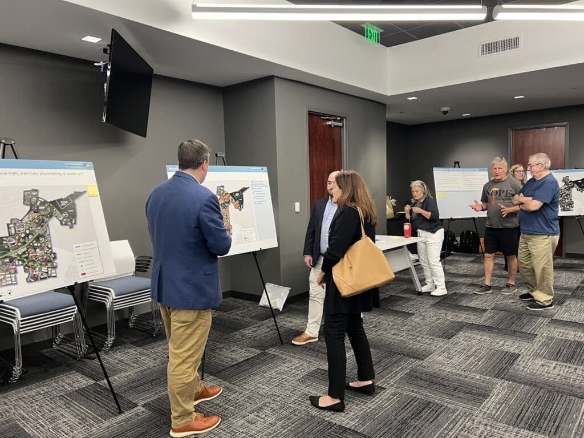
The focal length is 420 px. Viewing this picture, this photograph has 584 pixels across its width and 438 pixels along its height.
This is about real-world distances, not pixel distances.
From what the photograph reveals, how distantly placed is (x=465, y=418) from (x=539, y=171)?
2.61 metres

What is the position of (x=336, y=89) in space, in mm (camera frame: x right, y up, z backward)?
(558, 1631, -5363)

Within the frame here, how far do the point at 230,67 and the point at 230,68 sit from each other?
0.12 ft

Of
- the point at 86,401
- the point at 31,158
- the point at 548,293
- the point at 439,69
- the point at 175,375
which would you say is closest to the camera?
the point at 175,375

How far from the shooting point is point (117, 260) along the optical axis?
3.81 metres

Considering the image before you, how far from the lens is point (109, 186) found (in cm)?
396

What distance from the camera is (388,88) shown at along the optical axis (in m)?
5.88

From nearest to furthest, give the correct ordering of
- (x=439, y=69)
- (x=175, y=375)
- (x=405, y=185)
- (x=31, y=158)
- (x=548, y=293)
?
(x=175, y=375) → (x=31, y=158) → (x=548, y=293) → (x=439, y=69) → (x=405, y=185)

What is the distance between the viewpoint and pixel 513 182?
4555 millimetres

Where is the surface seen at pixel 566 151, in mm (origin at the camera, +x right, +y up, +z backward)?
(4511, 1110, -6980)

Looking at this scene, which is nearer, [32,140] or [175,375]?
[175,375]

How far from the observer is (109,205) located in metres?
3.97

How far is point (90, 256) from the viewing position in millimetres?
2424

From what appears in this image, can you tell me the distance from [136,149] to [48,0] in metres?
1.71

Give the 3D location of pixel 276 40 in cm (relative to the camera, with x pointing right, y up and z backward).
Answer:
(-15, 174, -414)

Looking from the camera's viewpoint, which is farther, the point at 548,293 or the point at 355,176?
the point at 548,293

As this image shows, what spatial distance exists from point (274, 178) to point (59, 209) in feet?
8.47

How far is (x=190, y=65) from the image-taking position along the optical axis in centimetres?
409

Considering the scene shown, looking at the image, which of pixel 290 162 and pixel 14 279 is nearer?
pixel 14 279

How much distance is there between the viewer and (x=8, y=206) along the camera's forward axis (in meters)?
2.13

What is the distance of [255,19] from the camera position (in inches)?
124

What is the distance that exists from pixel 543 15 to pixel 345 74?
2.18 metres

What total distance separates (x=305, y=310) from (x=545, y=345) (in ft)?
7.04
